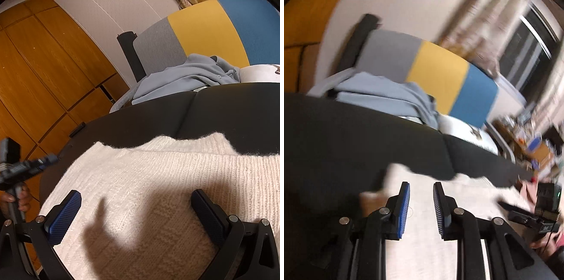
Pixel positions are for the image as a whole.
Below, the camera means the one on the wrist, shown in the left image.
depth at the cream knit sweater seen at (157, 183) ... 5 inches
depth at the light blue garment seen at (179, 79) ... 23 inches
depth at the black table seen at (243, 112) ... 7 inches
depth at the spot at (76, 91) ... 43 inches
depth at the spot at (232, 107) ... 8 inches
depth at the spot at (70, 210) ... 3 inches
